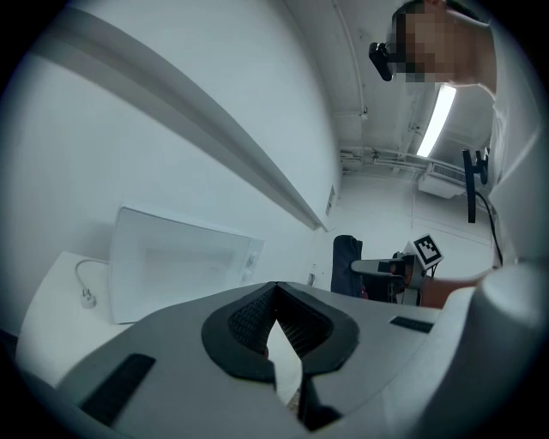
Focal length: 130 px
Q1. What's the camera's distance to the microwave at pixel (177,267)? (in millimeters) No need to be exact.
A1. 235

Q2. Depth estimate for the spot at pixel (212,139), please. (in millimeters) No need to be exact.
A2. 603

Q3. Give me the depth of the spot at pixel (246,241). (in millimeters) No need to be exact.
A3. 423

